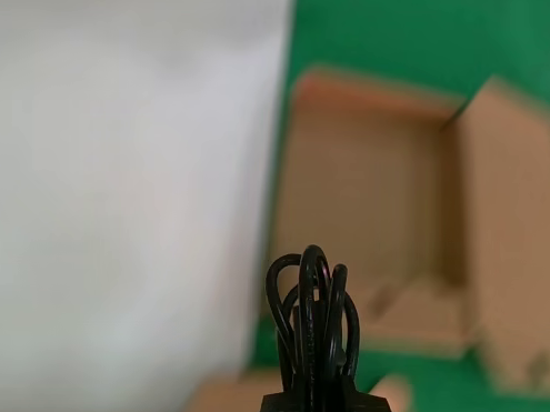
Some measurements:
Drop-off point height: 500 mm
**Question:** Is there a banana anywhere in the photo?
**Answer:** No, there isn't one.

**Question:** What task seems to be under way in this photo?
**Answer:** A bundled cord seems to be being packed into an open cardboard box.

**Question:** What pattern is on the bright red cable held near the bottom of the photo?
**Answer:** The cable is black, not red.

**Question:** From the camera's point of view, which is nearer: the point at (26, 169) or the point at (115, 13)?
**Answer:** The point at (26, 169).

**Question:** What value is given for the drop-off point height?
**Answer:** 500 mm

**Question:** Can you tell how far the empty box located at (358, 196) is from the camera? In cm, please. A rough figure will do.
**Answer:** 46 cm.

